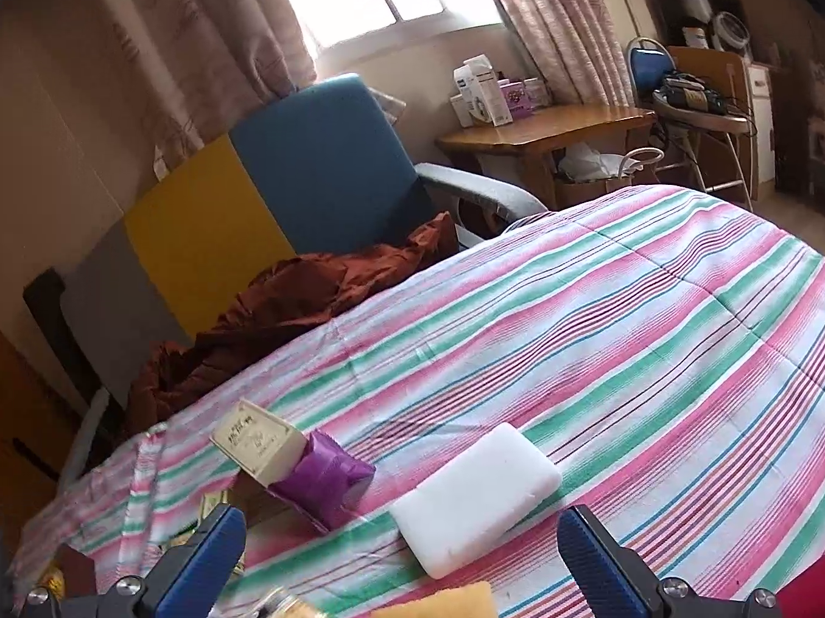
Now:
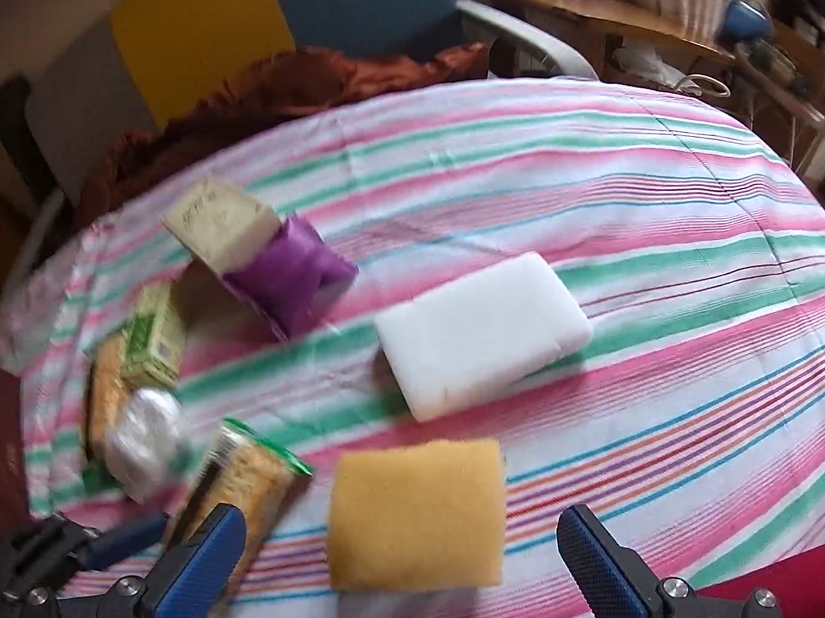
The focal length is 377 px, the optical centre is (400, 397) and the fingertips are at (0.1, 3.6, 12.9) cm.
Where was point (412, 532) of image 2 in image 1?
out of view
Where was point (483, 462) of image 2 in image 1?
[478, 599]
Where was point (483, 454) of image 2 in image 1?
[477, 592]
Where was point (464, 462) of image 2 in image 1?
[463, 601]
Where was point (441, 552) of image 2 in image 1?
out of view
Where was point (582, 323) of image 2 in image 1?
[550, 471]
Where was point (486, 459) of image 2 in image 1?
[480, 596]
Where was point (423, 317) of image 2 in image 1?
[426, 498]
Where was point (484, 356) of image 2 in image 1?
[477, 518]
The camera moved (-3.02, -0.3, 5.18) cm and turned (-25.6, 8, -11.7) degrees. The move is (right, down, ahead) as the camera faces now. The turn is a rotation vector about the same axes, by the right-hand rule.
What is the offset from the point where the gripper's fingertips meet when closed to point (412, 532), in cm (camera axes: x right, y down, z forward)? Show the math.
Match in image 1: out of view, so can't triangulate
Depth by eye ≈ 12.7 cm
Right of the camera ≈ 0.4 cm
Down from the camera ≈ 4.8 cm
From the fingertips = (right, down, depth) - fingertips = (0.4, 4.8, 12.7) - (0.1, 3.6, 12.9) = (0.3, 1.2, -0.2) cm
Is that point where the fingertips would close? maybe
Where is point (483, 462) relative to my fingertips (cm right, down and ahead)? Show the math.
Match in image 1: (478, 599)
Lens distortion: large, but it mostly cancels out here
Corrected for the turn = (478, 599) rotated by (25.6, -8, 11.7) degrees = (397, 418)
Shift in x = 397 - 483 = -86 px
Pixels from centre = 397 - 400 = -3 px
Depth = (focal length * move right - pixels from centre * move ahead) / shift = (377 * (-3.02) - (-3) * 5.18) / (-86) = (-1138.54 - (-15.54)) / (-86) = -1123 / (-86) = 13.1 cm
Right of the camera ≈ 3.0 cm
Down from the camera ≈ 2.3 cm
From the fingertips = (right, down, depth) - fingertips = (3.0, 2.3, 13.1) - (0.1, 3.6, 12.9) = (2.9, -1.3, 0.2) cm
Is that point where the fingertips would close? maybe
